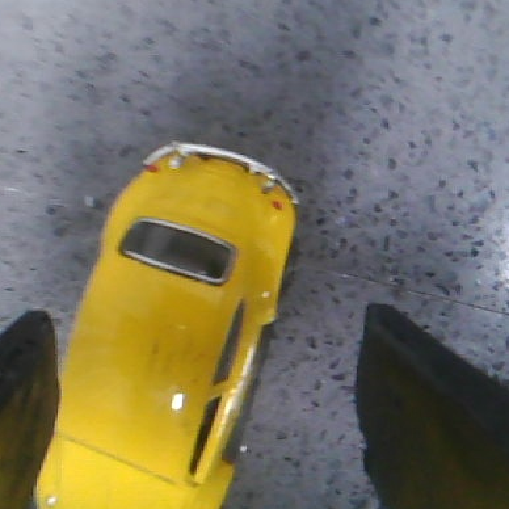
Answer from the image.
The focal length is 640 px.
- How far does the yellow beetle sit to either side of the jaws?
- 0.9 centimeters to the left
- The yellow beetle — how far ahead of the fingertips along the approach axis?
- Approx. 2.0 centimeters
